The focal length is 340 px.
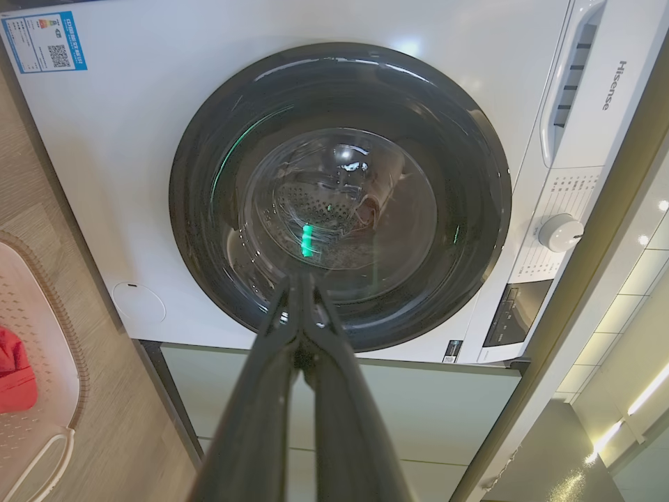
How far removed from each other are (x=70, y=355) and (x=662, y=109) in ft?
2.560

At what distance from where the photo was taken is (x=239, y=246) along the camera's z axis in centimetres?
53.4

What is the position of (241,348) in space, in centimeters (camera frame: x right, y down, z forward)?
(-19.8, 20.7, 72.1)

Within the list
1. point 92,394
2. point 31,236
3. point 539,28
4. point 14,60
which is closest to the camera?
point 539,28

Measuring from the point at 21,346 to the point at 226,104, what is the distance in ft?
1.336

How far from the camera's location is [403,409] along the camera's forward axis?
2.643ft

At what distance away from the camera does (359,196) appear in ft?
1.652

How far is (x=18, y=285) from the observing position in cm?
36.5

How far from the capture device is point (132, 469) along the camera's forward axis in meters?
0.801

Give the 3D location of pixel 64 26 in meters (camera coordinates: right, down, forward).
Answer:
(-0.340, -0.284, 0.386)

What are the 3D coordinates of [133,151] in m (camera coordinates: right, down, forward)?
(-0.293, -0.145, 0.472)

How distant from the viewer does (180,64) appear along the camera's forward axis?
403 millimetres

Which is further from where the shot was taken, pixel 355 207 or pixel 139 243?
pixel 139 243

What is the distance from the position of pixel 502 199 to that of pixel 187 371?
0.750 meters

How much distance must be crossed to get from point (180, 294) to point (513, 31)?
633 millimetres

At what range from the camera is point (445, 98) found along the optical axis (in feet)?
1.235

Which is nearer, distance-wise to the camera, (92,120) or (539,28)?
(539,28)

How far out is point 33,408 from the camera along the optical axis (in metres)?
0.416

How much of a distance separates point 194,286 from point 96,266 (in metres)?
0.217

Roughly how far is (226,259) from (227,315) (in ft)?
0.524

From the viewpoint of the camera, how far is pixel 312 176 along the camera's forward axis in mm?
494

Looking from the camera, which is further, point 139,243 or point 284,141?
point 139,243

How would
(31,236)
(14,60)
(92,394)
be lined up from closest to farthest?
(14,60)
(31,236)
(92,394)
